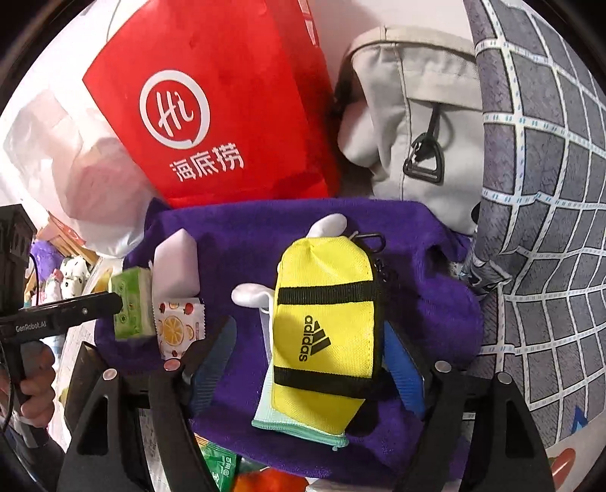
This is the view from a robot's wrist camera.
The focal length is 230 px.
[request] Tell me which of point (x=292, y=422) and point (x=186, y=183) sits nearer to the lens. Tell me briefly.
[reply] Point (x=292, y=422), I think.
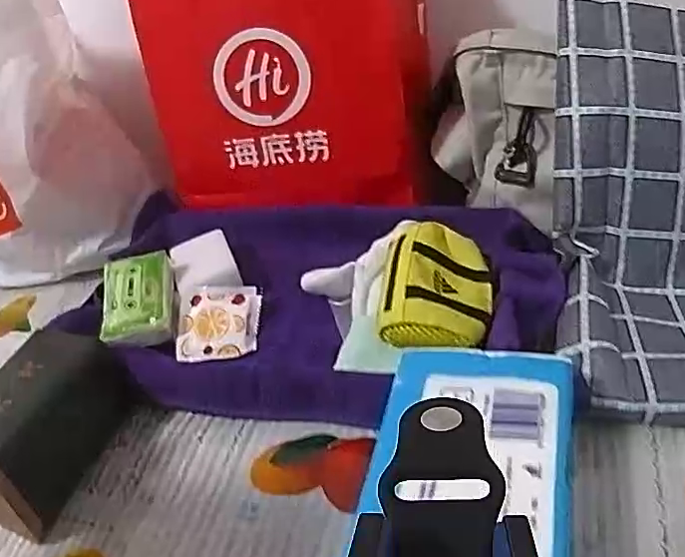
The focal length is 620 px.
[request] Tell me which of point (x=581, y=486) and point (x=596, y=237) sits nearer to the lens. Tell me briefly.
[reply] Point (x=581, y=486), I think.
